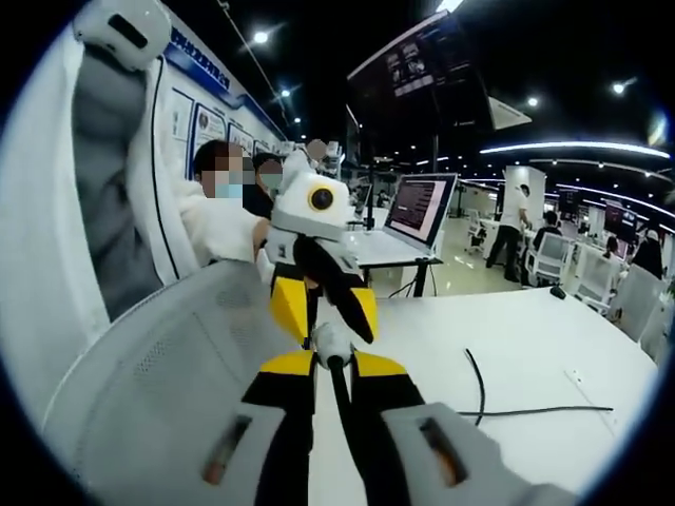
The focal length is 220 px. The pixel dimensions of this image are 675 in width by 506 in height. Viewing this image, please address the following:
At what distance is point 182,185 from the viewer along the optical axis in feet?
0.899

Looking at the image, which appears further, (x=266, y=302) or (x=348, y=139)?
(x=348, y=139)

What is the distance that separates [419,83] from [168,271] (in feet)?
2.399

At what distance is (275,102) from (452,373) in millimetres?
3981

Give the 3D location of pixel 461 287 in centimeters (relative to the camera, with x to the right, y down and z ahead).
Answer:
(155.4, 42.6, 247.2)

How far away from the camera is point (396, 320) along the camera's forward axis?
0.544m

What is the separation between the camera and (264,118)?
2899 mm

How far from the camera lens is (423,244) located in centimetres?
62.2

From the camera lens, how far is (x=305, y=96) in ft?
10.037

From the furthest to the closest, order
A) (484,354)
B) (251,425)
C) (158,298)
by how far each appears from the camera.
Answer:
(484,354) → (158,298) → (251,425)

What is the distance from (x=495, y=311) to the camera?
565 millimetres

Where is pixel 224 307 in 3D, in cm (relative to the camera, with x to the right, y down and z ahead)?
(-14.1, 6.7, 24.3)

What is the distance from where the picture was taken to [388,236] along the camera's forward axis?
81.3 cm

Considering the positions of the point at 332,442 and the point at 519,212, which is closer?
the point at 332,442

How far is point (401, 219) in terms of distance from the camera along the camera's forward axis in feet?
2.555

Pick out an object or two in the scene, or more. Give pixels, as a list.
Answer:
- black cable (540, 410)
- small pale cable gland (332, 342)

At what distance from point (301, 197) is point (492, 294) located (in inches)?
31.55

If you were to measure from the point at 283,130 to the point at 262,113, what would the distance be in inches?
43.87
